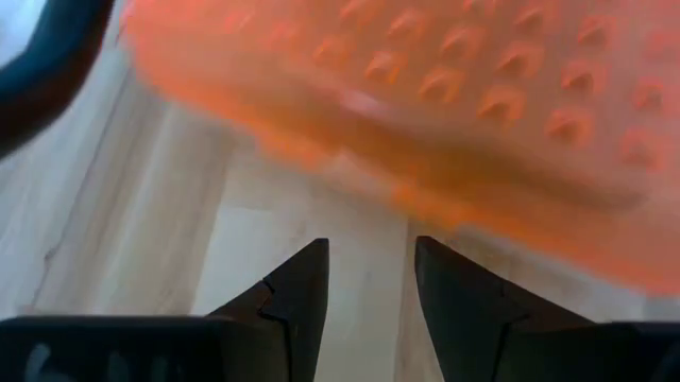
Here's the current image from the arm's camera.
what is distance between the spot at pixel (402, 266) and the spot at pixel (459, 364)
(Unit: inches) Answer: around 2.7 in
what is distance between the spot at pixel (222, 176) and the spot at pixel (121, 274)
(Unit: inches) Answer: around 2.5 in
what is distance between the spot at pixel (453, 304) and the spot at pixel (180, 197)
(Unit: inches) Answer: around 5.4 in
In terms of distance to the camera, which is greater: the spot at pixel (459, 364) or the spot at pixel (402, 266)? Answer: the spot at pixel (402, 266)
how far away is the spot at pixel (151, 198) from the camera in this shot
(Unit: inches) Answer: around 6.5 in
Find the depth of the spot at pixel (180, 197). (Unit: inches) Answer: around 6.5 in
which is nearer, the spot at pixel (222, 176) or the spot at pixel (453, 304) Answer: the spot at pixel (453, 304)
